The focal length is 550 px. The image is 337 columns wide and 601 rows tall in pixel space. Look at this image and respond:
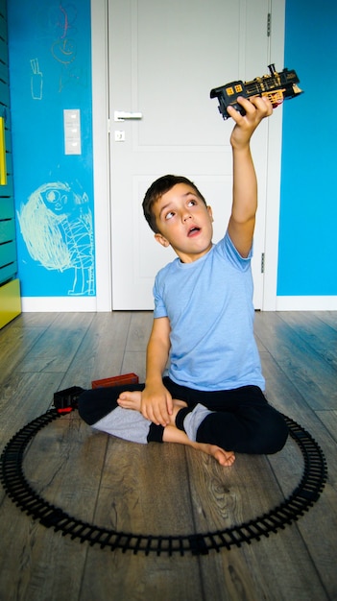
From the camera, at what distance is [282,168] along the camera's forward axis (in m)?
2.92

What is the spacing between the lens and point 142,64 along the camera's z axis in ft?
9.21

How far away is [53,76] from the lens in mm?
2812

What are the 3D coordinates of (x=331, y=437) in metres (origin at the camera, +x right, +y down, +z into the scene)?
(0.43, 0.36, 1.42)

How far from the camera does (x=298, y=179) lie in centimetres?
293

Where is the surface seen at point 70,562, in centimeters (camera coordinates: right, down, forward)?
(-17, 44, 93)

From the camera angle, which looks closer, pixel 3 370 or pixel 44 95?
pixel 3 370

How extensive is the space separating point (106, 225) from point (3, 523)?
208 centimetres

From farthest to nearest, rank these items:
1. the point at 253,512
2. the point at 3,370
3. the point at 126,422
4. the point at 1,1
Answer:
the point at 1,1 → the point at 3,370 → the point at 126,422 → the point at 253,512

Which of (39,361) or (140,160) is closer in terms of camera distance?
(39,361)

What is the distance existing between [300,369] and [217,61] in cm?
171

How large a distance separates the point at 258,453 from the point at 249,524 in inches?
9.5

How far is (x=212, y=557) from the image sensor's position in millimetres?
936

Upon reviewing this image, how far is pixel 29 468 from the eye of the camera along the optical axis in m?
1.26

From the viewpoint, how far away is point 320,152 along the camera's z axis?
9.53 feet

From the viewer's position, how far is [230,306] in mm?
1328

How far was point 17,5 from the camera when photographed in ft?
9.04

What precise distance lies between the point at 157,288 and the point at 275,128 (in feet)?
5.71

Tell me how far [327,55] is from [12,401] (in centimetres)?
234

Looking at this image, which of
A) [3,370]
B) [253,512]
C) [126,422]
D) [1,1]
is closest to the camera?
[253,512]

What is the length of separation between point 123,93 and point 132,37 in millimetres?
275

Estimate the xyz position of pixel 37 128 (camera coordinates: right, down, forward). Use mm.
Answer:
(-684, -902, 2857)

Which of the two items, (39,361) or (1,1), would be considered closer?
(39,361)
